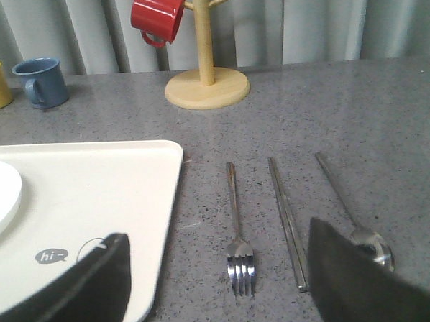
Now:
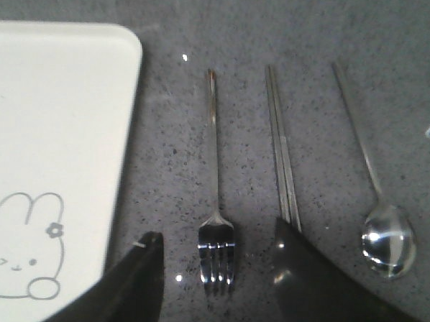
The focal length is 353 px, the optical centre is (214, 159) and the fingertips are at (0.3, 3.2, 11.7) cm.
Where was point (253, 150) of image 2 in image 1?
[263, 206]
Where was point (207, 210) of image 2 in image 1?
[232, 242]
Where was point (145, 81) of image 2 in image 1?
[185, 171]
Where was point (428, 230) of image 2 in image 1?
[401, 248]
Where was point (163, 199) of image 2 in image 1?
[199, 238]
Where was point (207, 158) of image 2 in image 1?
[230, 212]
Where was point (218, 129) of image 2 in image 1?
[237, 195]
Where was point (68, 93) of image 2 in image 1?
[133, 180]
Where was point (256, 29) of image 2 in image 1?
[260, 140]
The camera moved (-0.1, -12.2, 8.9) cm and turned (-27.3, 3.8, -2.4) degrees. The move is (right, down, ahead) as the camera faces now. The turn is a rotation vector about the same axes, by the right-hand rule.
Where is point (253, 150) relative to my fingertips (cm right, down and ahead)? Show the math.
Match in image 1: (263, 206)
Lens distortion: small
With the camera's turn undone = (263, 206) rotated by (27.3, -3.8, 2.4) degrees = (242, 34)
Parallax in y = 34 - 150 = -116 px
Pixels from centre = 34 - 159 = -125 px
Depth = (focal length · move down - pixels from centre · move ahead) / parallax = (353 · (-12.2) - (-125) · 8.9) / (-116) = (-4306.6 - (-1112.5)) / (-116) = -3194.1 / (-116) = 27.5 cm
Right of the camera = (x - centre x) · depth / focal length = (253 - 214) · 27.5 / 353 = 3.0 cm
Down from the camera = (y - centre y) · depth / focal length = (150 - 159) · 27.5 / 353 = -0.7 cm
From the fingertips = (right, down, depth) - fingertips = (3.0, -0.7, 27.5) - (0.3, 3.2, 11.7) = (2.7, -3.9, 15.8) cm
Between the fingers? no
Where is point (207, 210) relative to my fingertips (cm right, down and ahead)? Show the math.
Match in image 1: (232, 242)
Lens distortion: small
With the camera's turn undone = (232, 242) rotated by (27.3, -3.8, 2.4) degrees = (208, 71)
Parallax in y = 71 - 210 = -139 px
Pixels from centre = 71 - 159 = -88 px
Depth = (focal length · move down - pixels from centre · move ahead) / parallax = (353 · (-12.2) - (-88) · 8.9) / (-139) = (-4306.6 - (-783.2)) / (-139) = -3523.4 / (-139) = 25.3 cm
Right of the camera = (x - centre x) · depth / focal length = (207 - 214) · 25.3 / 353 = -0.5 cm
Down from the camera = (y - centre y) · depth / focal length = (210 - 159) · 25.3 / 353 = 3.7 cm
From the fingertips = (right, down, depth) - fingertips = (-0.5, 3.7, 25.3) - (0.3, 3.2, 11.7) = (-0.8, 0.5, 13.6) cm
Between the fingers? no
